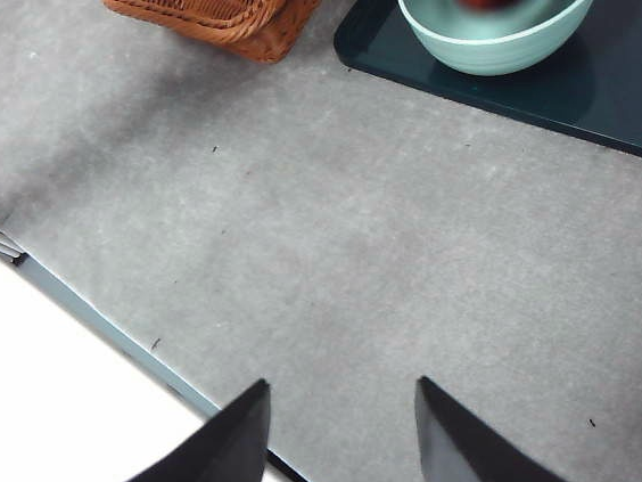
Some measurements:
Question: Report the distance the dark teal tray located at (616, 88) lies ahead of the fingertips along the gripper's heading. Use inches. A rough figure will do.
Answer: 9 inches.

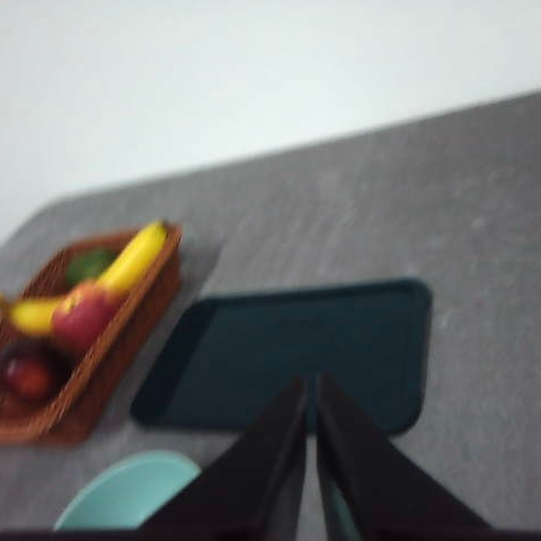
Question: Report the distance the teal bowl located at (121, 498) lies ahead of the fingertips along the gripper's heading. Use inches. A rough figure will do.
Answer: 7 inches.

